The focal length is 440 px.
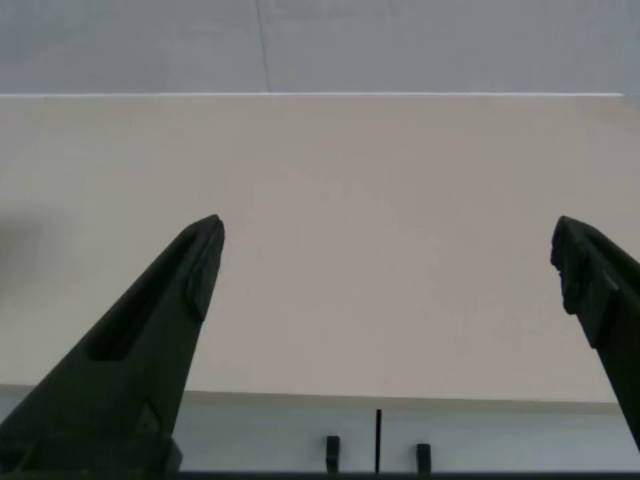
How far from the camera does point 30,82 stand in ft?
2.741

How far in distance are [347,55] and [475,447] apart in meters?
0.633

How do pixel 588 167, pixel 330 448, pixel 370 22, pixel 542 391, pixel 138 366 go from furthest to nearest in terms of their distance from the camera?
pixel 370 22 > pixel 588 167 > pixel 330 448 > pixel 542 391 > pixel 138 366

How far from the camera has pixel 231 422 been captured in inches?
15.56

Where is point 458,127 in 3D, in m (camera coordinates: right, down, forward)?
(0.203, -0.166, 0.626)

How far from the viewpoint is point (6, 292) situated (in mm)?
436

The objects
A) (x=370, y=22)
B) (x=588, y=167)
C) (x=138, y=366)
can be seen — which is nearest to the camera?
(x=138, y=366)

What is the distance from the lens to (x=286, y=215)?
492 millimetres

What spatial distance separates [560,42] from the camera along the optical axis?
0.698 meters

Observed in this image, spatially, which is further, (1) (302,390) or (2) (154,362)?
(1) (302,390)

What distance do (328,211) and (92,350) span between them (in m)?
0.421

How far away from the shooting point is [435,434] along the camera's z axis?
1.260 feet

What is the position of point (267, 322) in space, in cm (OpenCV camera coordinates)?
(-4.5, 7.2, 38.7)

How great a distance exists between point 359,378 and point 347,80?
1.926 feet

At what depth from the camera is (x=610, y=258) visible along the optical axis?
0.094 meters

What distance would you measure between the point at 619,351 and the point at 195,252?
9.5 cm

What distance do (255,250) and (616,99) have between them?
2.135 feet

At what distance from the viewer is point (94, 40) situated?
0.780 metres

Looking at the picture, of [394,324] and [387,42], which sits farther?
[387,42]

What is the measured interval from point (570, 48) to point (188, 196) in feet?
2.179

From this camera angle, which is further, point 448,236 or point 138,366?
point 448,236

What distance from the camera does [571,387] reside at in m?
0.318

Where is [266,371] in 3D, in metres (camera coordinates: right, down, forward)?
(-0.042, 0.104, 0.352)
